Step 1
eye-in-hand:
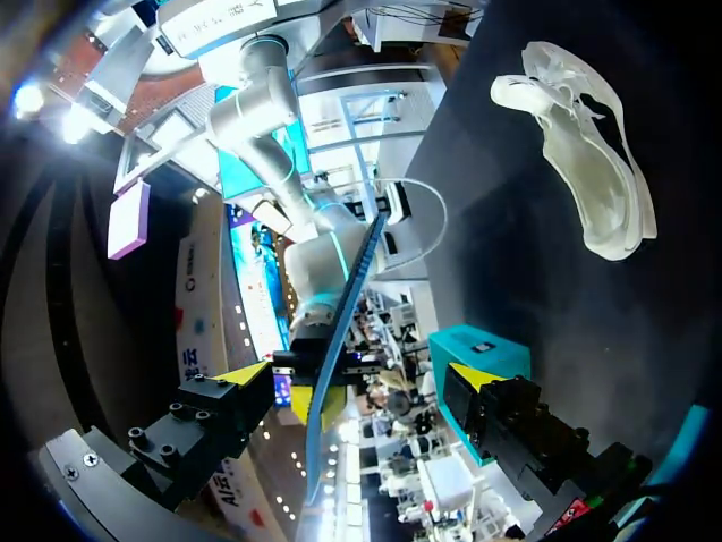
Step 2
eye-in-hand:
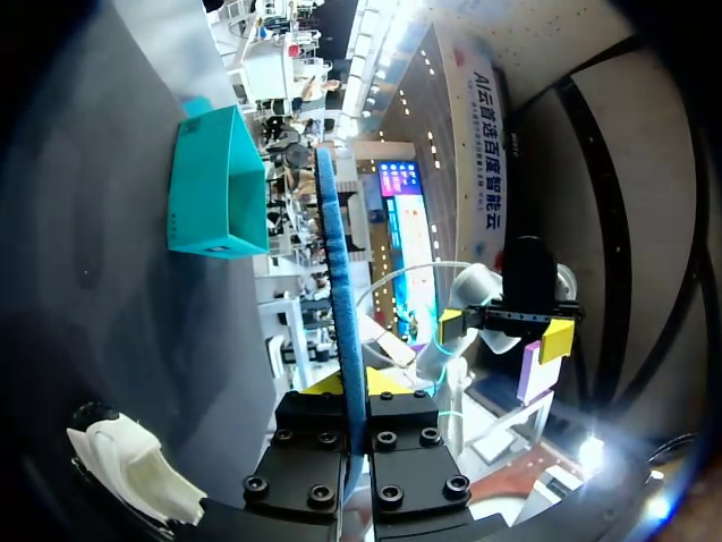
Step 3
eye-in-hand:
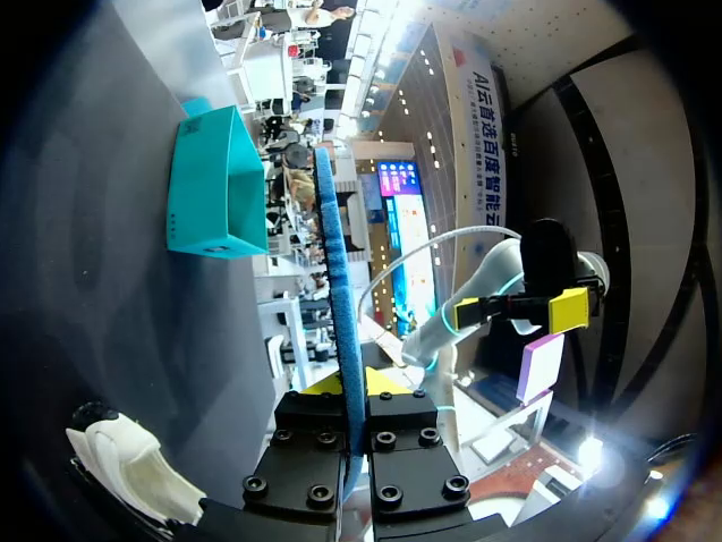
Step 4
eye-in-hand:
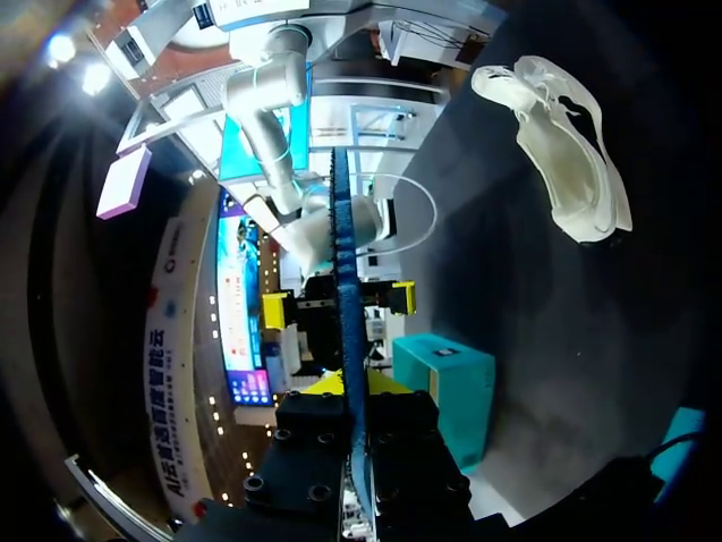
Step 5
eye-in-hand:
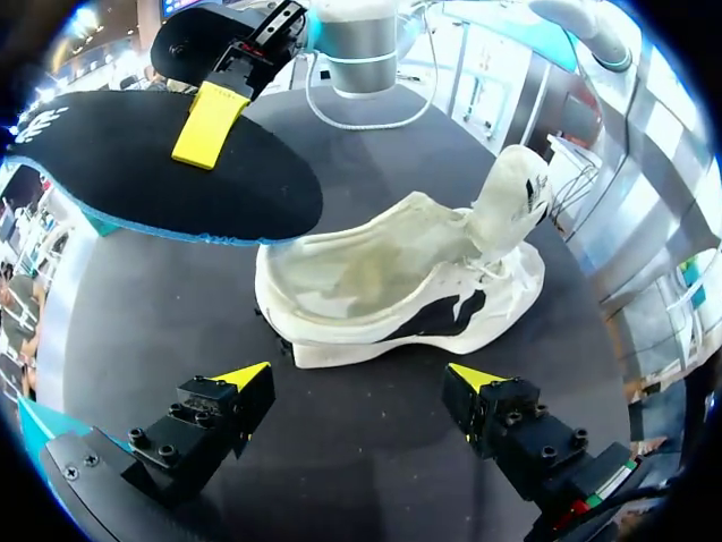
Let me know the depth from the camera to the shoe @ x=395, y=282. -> 21.4 centimeters
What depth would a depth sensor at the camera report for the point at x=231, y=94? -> 7.7 centimeters
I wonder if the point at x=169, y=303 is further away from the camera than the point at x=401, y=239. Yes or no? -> yes
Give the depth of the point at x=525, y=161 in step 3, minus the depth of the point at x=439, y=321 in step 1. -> 241.0 centimeters
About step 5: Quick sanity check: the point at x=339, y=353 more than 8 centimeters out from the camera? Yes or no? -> yes
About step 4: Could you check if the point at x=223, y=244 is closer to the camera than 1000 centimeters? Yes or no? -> yes
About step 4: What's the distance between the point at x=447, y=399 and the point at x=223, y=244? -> 755.4 centimeters
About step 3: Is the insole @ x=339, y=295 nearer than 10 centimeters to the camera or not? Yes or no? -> yes
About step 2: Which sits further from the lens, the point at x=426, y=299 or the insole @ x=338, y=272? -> the point at x=426, y=299
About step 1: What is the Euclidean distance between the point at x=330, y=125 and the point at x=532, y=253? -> 385.9 centimeters
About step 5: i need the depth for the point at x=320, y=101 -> 60.0 centimeters
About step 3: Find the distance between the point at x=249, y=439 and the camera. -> 53.9 centimeters
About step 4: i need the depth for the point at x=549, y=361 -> 27.4 centimeters
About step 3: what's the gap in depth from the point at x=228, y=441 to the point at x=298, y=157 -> 210.2 centimeters
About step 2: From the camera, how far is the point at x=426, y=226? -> 649.5 centimeters
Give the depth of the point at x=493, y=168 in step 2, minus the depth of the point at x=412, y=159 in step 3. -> -205.5 centimeters
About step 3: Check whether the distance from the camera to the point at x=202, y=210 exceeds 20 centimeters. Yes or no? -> yes
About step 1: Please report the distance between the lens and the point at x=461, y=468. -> 96.3 centimeters
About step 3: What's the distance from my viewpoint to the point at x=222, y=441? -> 38.7 centimeters
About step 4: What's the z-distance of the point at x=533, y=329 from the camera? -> 32.2 centimeters
